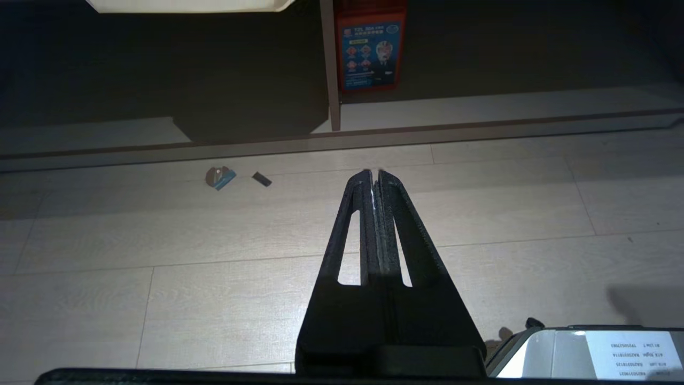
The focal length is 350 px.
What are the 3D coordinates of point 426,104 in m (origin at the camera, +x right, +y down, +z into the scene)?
(0.188, -0.208, 0.784)

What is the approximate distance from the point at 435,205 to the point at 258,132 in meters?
0.421

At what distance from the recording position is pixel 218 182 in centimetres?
79.7

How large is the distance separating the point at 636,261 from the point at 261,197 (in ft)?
2.609

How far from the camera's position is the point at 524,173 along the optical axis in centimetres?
78.7

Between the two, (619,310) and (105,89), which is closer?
(619,310)

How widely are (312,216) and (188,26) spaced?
604 mm

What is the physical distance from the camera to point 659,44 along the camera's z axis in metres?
0.834

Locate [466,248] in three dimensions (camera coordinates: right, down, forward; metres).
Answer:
(0.257, 0.109, 0.720)

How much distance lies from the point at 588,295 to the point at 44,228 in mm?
1156

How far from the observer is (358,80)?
0.772 metres

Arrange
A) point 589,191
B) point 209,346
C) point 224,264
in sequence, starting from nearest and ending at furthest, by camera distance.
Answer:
point 209,346, point 224,264, point 589,191

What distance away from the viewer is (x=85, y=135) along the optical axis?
777 millimetres

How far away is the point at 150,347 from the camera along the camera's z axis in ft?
2.146

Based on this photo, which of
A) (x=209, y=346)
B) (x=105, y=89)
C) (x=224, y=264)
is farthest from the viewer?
(x=105, y=89)

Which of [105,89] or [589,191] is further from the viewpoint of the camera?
[105,89]

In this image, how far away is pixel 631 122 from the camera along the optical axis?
2.598 ft

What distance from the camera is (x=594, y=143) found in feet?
2.673

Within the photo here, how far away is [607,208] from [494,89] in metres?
0.358

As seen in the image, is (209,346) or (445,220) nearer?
(209,346)

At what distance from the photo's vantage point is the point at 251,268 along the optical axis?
0.713 meters

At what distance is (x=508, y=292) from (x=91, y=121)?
97.9 cm

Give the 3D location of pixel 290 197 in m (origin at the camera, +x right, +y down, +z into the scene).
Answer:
(-0.116, 0.001, 0.779)
